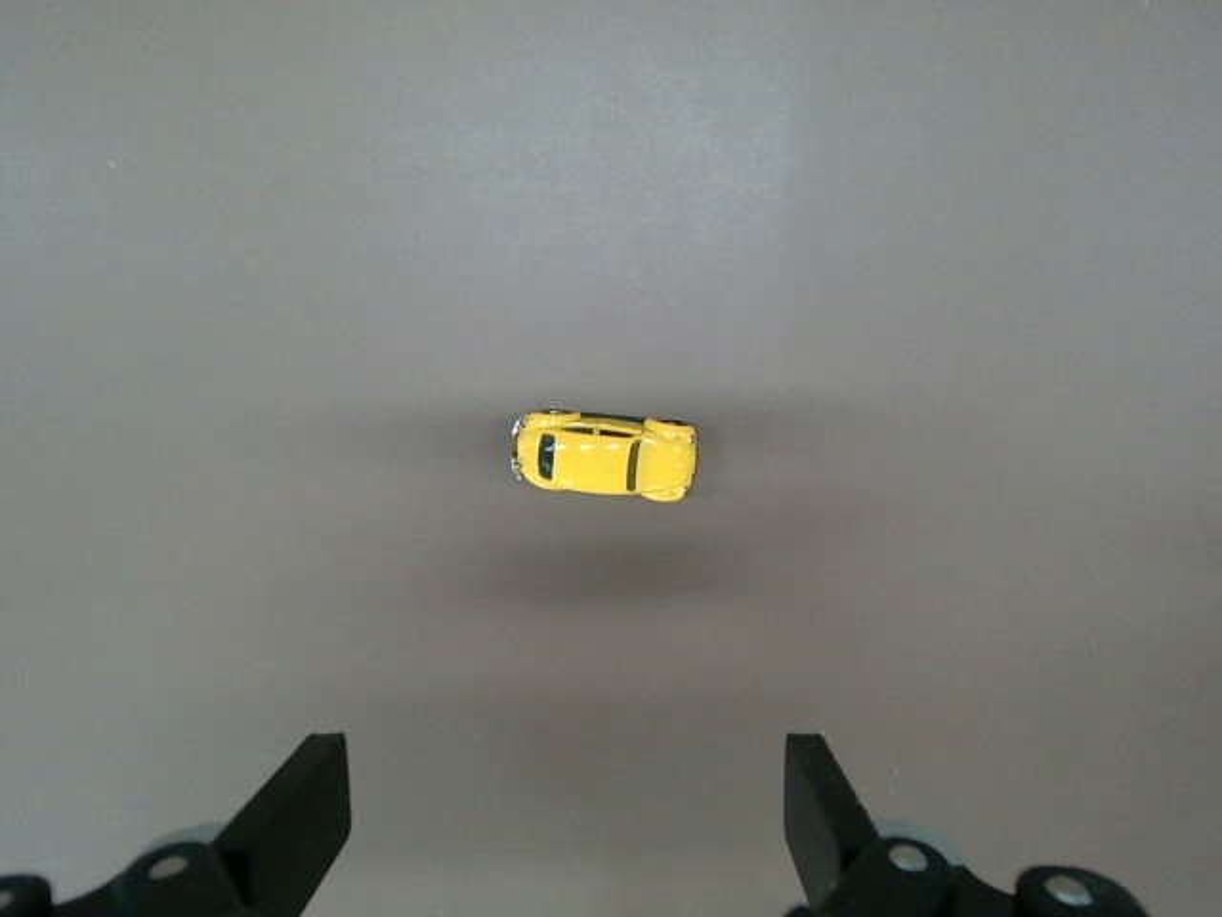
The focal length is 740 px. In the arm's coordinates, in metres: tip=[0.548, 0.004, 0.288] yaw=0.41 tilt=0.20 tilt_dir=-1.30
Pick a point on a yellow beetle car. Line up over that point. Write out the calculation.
Yellow beetle car: pixel (566, 449)
Where the gripper would land: (610, 448)
Offset right in the picture ≈ -0.025 m
Offset up in the picture ≈ -0.001 m
Picture right, in the arm's axes = (cos(yaw), sin(yaw)) = (cos(0.41), sin(0.41)) = (0.917, 0.399)
Picture up, in the arm's axes = (-sin(yaw), cos(yaw)) = (-0.399, 0.917)
Move = offset right × picture right + offset up × picture up = -0.025 × (0.917, 0.399) + (-0.001) × (-0.399, 0.917) = (-0.023, -0.011) m
Target = tip + move = (0.548, 0.004) + (-0.023, -0.011) = (0.525, -0.007) m
Length of the move = √((-0.023)² + (-0.011)²) = 0.025 m
Already lined up (within 0.02 m)? 0.025 ≥ 0.02, so no
